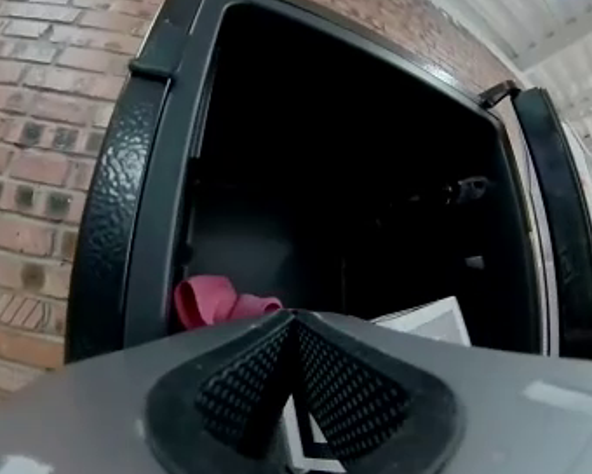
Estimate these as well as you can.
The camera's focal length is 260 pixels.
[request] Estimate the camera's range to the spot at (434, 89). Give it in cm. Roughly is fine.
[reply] 20 cm.
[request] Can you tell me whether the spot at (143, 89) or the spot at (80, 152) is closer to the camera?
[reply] The spot at (143, 89).
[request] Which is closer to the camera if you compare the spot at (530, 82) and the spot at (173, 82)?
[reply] The spot at (173, 82).
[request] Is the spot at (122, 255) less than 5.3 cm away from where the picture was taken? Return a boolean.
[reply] False
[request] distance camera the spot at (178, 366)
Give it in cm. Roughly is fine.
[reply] 7 cm.
